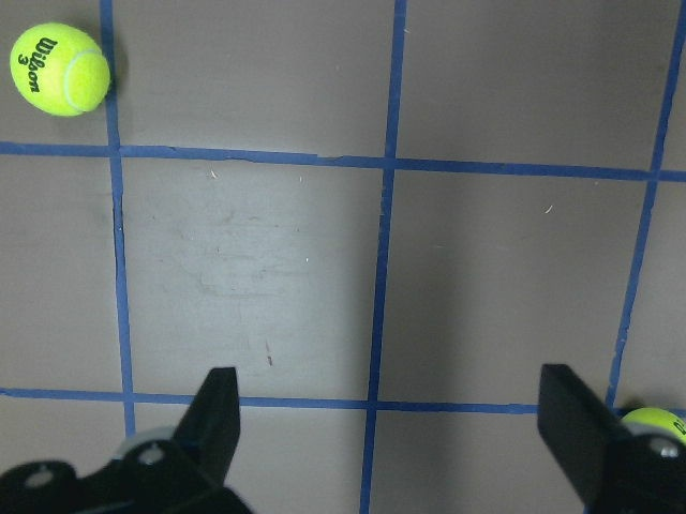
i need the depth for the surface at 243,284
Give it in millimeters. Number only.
466
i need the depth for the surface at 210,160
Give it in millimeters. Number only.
438
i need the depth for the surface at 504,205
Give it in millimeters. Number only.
454
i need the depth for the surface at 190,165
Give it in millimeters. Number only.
438
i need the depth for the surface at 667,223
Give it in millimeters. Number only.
462
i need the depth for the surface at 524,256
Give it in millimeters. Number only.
466
